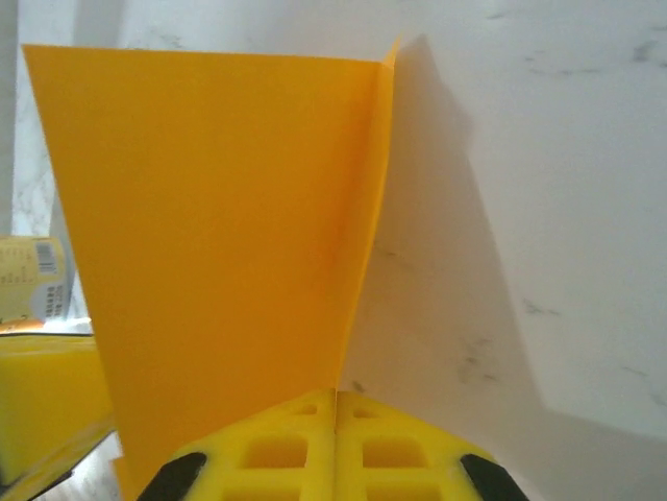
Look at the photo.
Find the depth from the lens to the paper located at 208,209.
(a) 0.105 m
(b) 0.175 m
(a) 0.105 m
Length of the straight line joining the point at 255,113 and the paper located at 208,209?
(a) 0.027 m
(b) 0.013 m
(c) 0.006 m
(a) 0.027 m
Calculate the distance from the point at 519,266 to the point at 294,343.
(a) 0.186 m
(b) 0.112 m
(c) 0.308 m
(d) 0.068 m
(d) 0.068 m
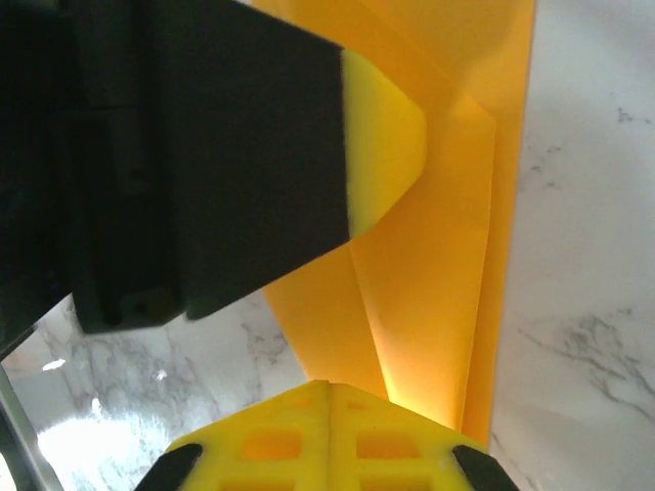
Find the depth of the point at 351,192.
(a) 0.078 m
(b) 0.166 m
(a) 0.078 m
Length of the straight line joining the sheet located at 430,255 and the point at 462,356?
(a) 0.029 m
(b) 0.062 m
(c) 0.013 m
(a) 0.029 m
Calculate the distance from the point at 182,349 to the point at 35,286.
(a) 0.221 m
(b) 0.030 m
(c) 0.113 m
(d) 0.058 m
(c) 0.113 m
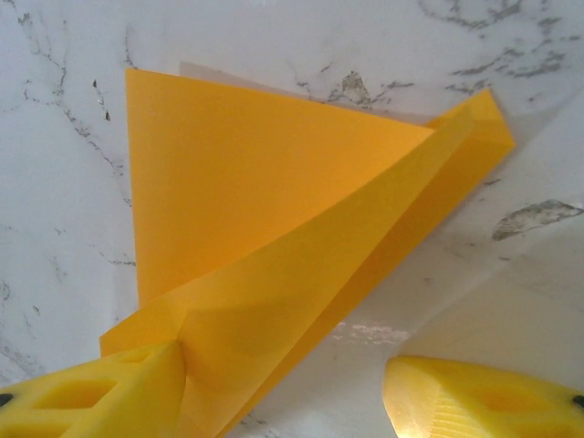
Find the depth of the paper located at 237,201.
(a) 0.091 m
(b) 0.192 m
(a) 0.091 m
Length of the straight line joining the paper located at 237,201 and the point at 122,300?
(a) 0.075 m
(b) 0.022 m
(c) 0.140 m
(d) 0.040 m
(a) 0.075 m
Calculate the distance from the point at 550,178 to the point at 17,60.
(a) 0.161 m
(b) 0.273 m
(a) 0.161 m
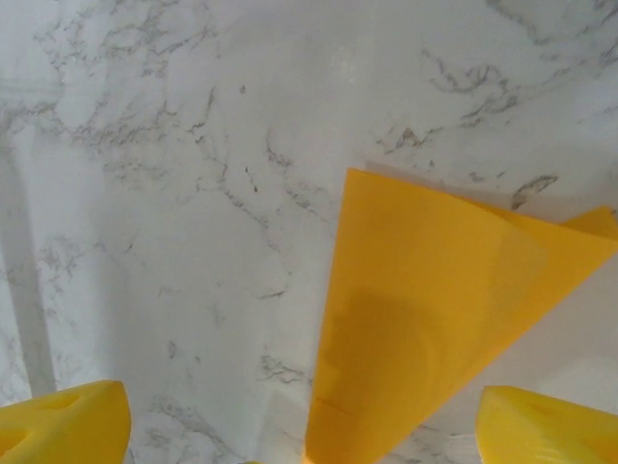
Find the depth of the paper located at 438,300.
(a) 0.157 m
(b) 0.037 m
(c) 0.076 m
(a) 0.157 m
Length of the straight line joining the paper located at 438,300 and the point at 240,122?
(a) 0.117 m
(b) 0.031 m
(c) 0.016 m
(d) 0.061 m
(a) 0.117 m
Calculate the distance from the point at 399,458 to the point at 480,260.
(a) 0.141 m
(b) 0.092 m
(b) 0.092 m
